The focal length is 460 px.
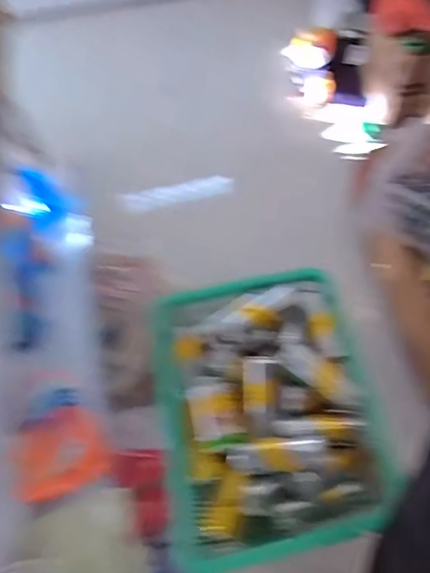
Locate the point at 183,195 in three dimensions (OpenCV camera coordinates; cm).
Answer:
(-15.8, -47.7, 235.9)

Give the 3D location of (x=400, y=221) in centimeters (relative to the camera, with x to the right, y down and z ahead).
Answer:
(42.9, -15.1, 101.7)

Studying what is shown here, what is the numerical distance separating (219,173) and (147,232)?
0.523 m

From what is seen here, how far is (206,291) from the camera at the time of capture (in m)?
0.881

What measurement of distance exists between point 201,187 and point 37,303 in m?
1.654

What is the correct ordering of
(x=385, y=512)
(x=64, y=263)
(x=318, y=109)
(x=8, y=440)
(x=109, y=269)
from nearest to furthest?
(x=385, y=512) < (x=8, y=440) < (x=64, y=263) < (x=109, y=269) < (x=318, y=109)

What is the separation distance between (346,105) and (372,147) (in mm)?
203

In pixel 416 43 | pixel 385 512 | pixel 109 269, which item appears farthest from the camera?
pixel 416 43

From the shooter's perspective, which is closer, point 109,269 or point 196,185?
point 109,269

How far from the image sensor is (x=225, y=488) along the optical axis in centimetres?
77.1

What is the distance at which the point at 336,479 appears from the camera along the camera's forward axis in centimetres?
75.8

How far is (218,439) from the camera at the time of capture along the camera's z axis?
765 millimetres

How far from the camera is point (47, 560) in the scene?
0.758 m

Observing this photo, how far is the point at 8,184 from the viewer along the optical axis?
0.954 m

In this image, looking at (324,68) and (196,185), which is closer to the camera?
(324,68)

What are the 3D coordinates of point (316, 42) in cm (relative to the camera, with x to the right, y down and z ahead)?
(43.6, -105.0, 184.4)

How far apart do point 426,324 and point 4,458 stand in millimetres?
921

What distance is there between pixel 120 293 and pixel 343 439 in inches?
28.41

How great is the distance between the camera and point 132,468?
1.094m

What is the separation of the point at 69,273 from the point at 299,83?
4.487ft

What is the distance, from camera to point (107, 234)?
258.7 centimetres

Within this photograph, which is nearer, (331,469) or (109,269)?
(331,469)

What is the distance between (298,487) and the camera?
0.749m
